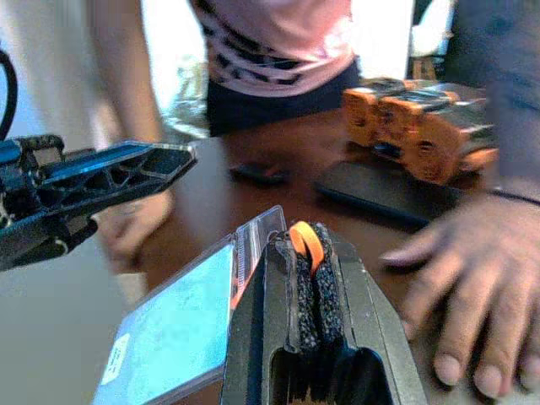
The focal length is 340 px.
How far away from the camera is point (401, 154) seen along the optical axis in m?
0.427

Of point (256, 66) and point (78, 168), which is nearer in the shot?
point (78, 168)

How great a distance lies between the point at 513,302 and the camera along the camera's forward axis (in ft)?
0.711

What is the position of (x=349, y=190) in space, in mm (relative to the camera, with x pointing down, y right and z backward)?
(-7, 92, -392)

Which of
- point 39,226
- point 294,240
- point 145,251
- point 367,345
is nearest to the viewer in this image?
point 367,345

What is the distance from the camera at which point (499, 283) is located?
228 mm

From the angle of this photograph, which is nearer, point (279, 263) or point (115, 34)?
point (279, 263)

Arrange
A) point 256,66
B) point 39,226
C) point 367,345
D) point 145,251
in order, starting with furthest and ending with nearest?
point 256,66 > point 145,251 > point 39,226 > point 367,345

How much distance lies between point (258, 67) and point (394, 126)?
1.008 ft

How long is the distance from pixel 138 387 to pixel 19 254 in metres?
0.084

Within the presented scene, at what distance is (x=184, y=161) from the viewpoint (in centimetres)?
18.3

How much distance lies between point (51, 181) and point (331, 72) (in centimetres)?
59.9

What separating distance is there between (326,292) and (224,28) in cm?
59.4

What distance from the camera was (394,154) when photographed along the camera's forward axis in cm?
44.0

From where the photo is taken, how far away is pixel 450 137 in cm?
35.3

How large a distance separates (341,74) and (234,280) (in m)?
0.629

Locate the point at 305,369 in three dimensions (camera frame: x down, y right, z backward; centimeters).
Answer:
(3.4, 0.7, -6.7)

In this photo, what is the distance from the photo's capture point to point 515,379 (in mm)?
208

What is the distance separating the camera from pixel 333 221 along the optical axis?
364 mm

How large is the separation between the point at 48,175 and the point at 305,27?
20.41 inches

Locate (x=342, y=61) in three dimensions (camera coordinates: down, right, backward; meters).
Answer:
(-0.261, 0.141, -0.662)

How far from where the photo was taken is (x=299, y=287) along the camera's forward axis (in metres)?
0.077

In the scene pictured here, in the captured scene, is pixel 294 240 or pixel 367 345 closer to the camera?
pixel 367 345
